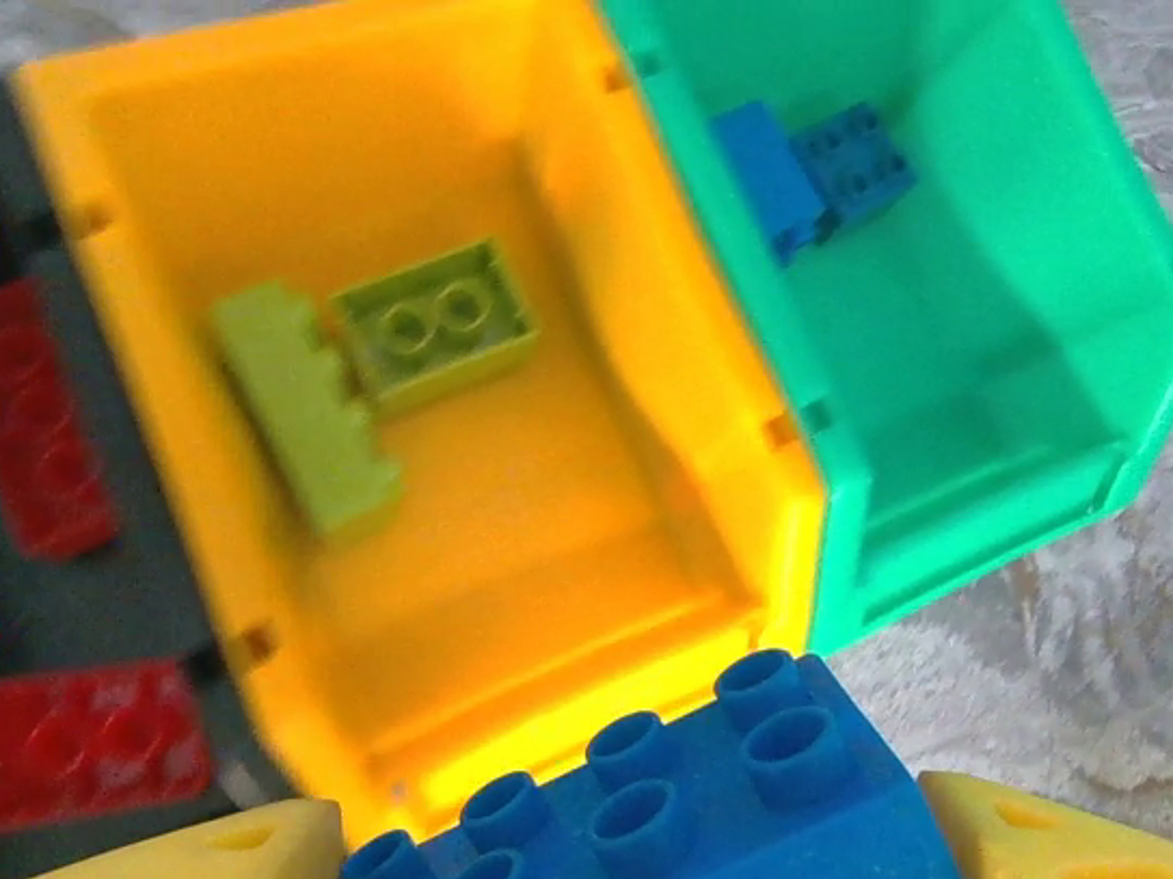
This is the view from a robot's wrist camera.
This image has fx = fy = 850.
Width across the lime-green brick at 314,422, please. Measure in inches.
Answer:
roughly 1 inch
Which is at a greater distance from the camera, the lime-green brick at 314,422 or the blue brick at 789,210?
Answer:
the blue brick
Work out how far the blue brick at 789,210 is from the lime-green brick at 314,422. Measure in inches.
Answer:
roughly 6 inches
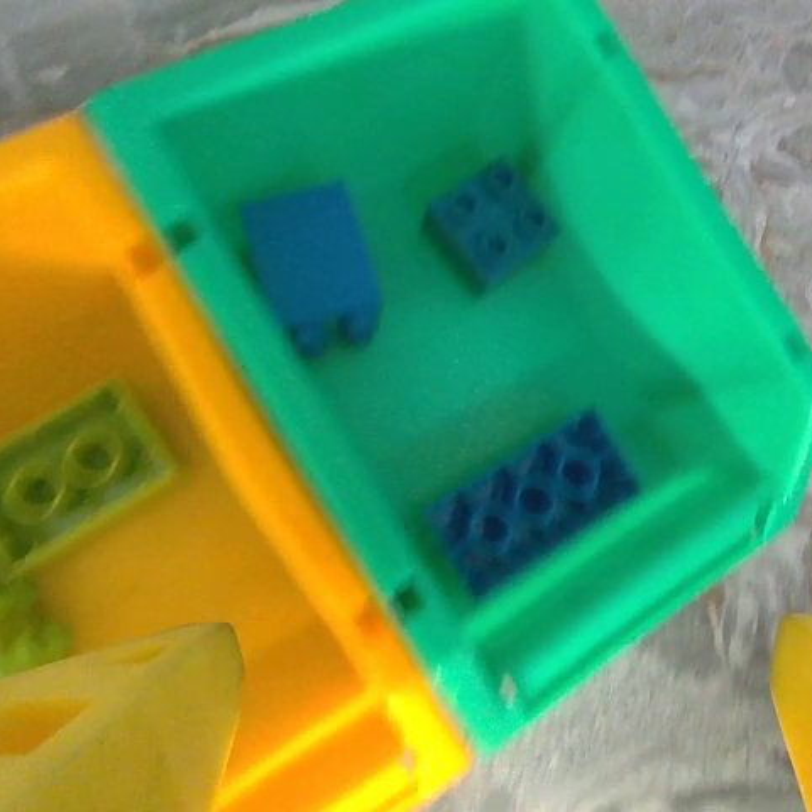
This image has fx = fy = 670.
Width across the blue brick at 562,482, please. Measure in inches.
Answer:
roughly 1 inch
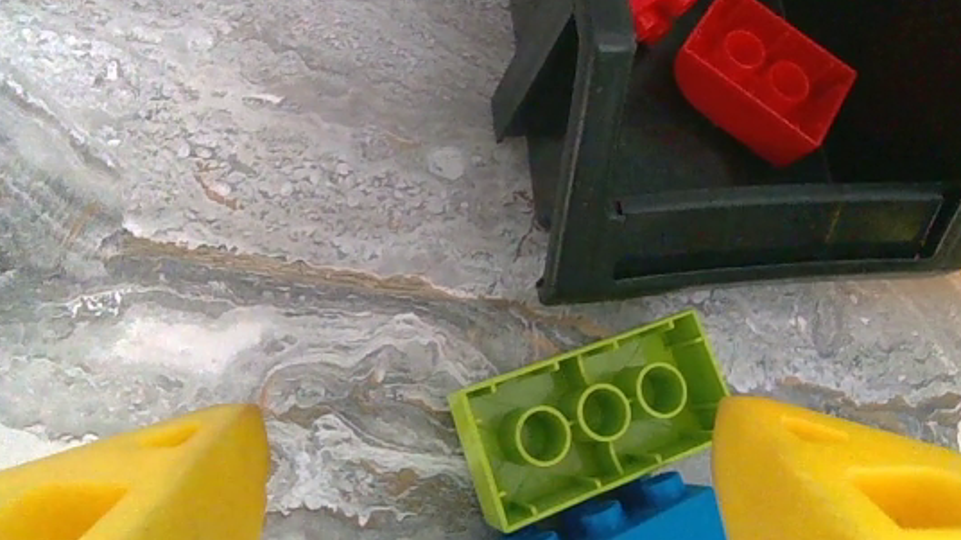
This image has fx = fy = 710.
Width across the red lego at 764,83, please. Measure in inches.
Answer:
roughly 2 inches
